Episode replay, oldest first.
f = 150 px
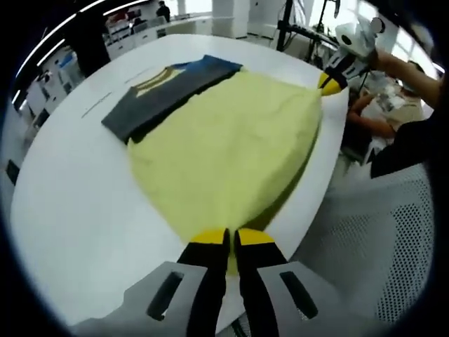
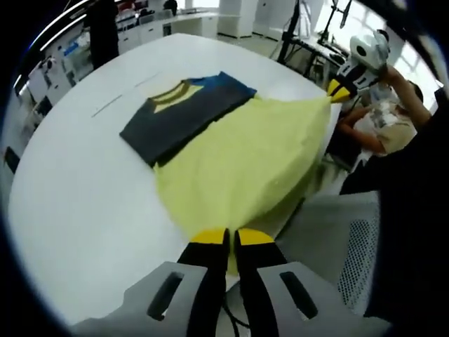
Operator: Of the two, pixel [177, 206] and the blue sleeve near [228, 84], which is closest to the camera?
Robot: Pixel [177, 206]
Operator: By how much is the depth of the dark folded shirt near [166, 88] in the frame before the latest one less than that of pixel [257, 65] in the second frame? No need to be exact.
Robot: 9 in
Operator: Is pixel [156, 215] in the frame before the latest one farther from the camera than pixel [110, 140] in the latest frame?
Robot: No
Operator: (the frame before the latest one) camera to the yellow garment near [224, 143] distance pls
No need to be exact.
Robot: 8 in
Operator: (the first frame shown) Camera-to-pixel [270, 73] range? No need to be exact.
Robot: 13 in
